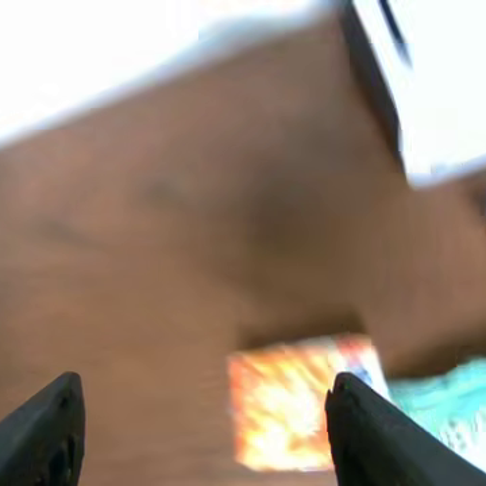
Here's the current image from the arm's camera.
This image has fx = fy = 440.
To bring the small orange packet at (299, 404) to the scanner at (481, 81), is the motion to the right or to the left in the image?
Right.
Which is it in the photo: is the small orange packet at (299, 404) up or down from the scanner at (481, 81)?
Down.
